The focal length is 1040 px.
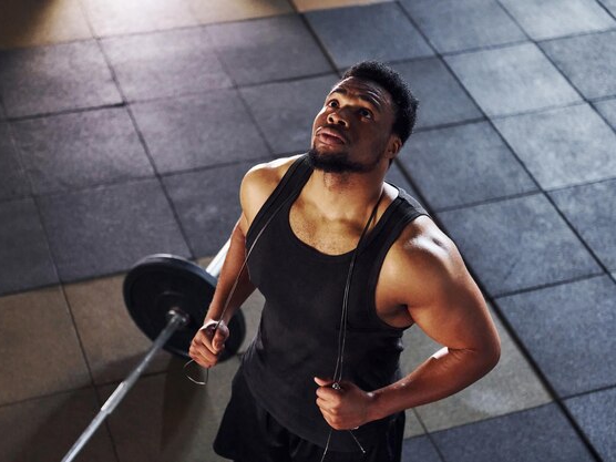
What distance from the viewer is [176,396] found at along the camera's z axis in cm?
372

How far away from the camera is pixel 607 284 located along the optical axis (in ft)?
14.3

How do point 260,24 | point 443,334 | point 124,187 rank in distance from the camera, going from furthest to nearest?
point 260,24
point 124,187
point 443,334

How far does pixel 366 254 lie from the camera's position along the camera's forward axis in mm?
2316

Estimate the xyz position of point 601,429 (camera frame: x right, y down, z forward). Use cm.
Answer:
(107, 72, 379)

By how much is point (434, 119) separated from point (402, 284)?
9.66 feet

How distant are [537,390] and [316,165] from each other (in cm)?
199

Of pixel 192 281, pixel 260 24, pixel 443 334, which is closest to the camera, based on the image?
pixel 443 334

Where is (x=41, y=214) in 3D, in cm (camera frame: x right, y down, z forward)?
(-112, -7, 433)

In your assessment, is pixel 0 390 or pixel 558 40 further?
pixel 558 40

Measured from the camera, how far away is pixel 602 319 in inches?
165

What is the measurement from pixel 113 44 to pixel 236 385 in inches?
117

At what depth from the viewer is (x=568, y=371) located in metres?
3.97

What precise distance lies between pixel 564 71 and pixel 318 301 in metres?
3.61

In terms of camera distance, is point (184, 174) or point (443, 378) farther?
point (184, 174)

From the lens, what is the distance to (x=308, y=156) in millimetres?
2334

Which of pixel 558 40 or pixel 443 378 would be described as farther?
pixel 558 40

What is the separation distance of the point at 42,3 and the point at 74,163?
137 cm

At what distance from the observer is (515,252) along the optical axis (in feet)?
14.6

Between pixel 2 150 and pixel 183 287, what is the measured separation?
161cm

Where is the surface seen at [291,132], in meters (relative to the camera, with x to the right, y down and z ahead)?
(-0.08, -0.47, 4.90)

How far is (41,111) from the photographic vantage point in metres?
4.85

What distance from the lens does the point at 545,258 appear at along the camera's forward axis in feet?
14.5
